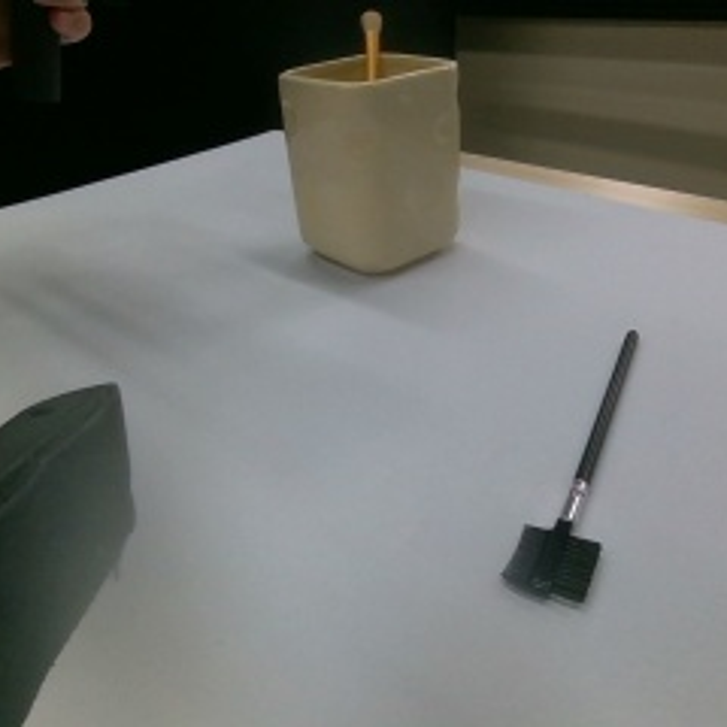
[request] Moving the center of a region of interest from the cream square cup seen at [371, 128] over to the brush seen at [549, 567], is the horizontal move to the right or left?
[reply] right
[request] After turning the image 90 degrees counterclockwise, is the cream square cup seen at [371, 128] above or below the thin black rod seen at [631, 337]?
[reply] below
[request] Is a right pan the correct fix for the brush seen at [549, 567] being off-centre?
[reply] yes
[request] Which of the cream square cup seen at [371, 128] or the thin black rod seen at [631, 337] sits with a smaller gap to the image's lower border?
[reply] the thin black rod
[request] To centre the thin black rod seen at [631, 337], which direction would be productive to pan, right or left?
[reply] right
